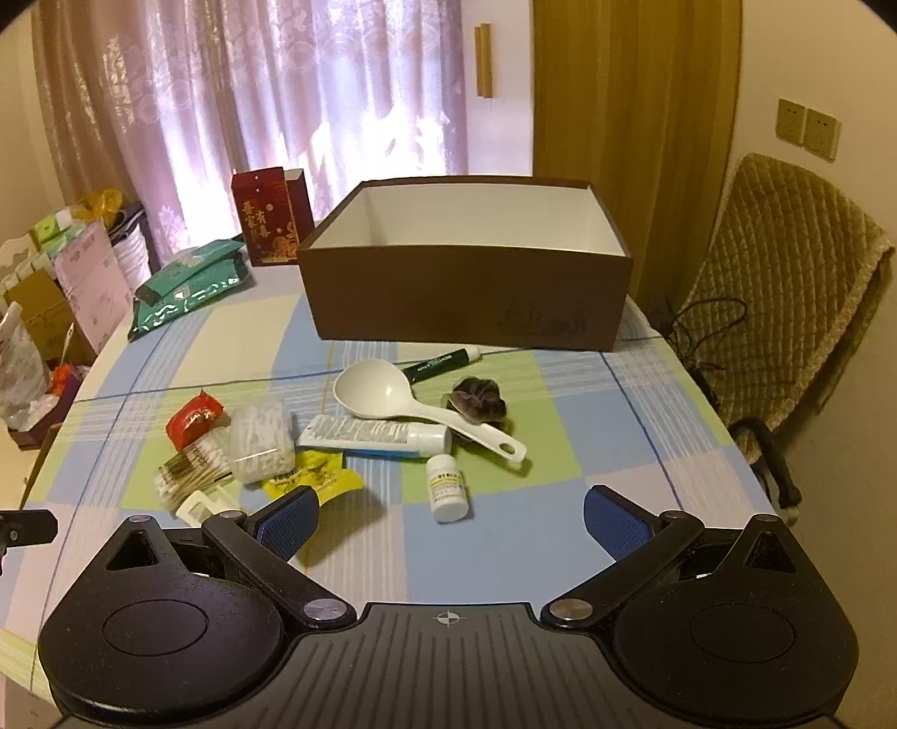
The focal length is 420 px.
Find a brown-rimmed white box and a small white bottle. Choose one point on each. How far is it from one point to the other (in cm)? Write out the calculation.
Brown-rimmed white box: at (503, 262), depth ≈ 38.2 cm
Small white bottle: at (443, 476), depth ≈ 30.6 cm
Gap in the image plane ≈ 19.2 cm
Depth gap = 38.2 - 30.6 = 7.6 cm
Distance = √(gap in the image plane² + depth gap²) = √(19.2² + 7.6²) = 20.6 cm
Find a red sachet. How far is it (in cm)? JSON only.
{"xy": [197, 416], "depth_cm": 36.9}
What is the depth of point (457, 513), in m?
0.30
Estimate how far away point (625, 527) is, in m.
0.10
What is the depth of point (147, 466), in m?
0.35
